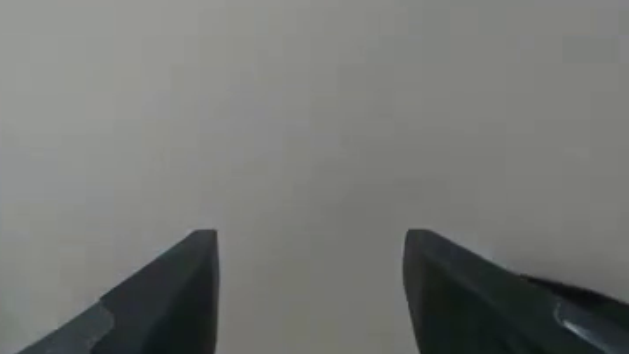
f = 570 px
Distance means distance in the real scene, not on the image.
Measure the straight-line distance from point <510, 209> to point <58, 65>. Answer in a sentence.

Measured point to point, point <510, 209> and point <58, 65> are 163mm apart.

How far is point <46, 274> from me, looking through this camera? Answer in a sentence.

In this image, the depth of point <46, 274> is roughly 177mm.

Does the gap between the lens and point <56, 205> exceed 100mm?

yes

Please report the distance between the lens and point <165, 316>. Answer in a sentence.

Along the camera's viewing axis, point <165, 316> is 70mm out.

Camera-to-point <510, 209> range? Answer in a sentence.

The picture puts point <510, 209> at a depth of 209mm.

